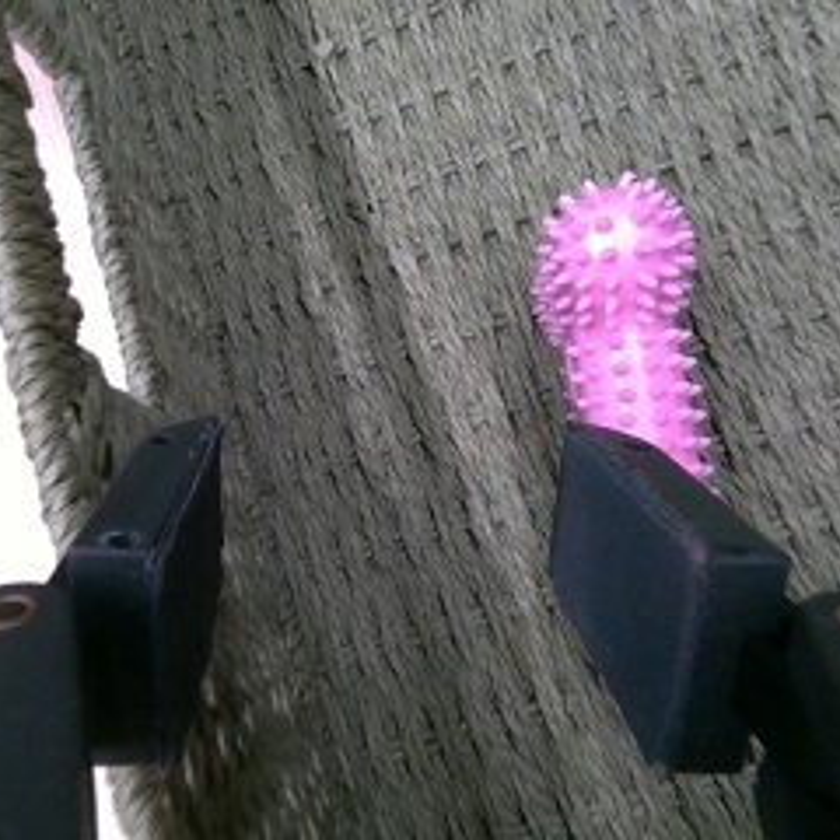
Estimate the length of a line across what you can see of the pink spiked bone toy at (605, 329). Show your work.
Physical size ~ 2.7 cm
Edge pixels: (547, 335), (676, 324)
Apparent size = sqrt((676 - 547)**2 + (335 - 324)**2) = 129 px
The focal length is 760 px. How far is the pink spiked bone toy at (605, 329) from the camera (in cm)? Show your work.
Depth = focal length * physical size / apparent size = 760 * 2.7 / 129 = 15.9 cm
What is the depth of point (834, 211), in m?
0.201
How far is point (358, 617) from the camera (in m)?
0.211
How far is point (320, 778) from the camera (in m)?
0.188
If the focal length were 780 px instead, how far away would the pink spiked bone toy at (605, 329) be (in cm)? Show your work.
Depth = focal length * physical size / apparent size = 780 * 2.7 / 129 = 16.3 cm
